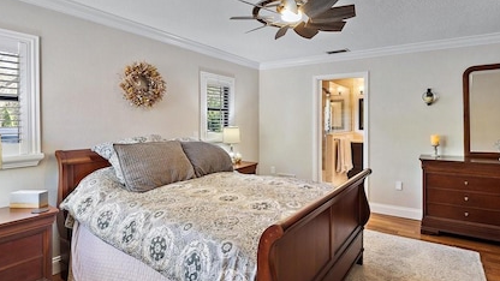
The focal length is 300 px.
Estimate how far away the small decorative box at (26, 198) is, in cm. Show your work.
Endpoints: (9, 199), (48, 199)
True size ≈ 30.3 cm
Size in the image = 48 − 9 = 39 px
Depth = focal length × true size / size in the image = 300 × 30.3 / 39 = 233.1 cm
